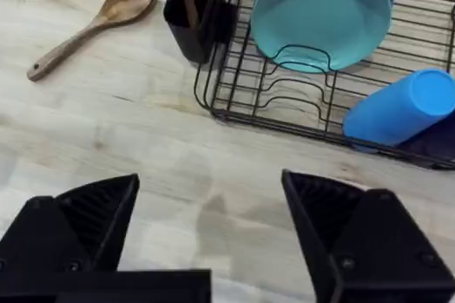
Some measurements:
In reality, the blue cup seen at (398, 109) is 0.066 m wide.
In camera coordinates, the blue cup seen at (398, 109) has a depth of 0.344 m.
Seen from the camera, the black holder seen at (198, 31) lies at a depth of 0.395 m.
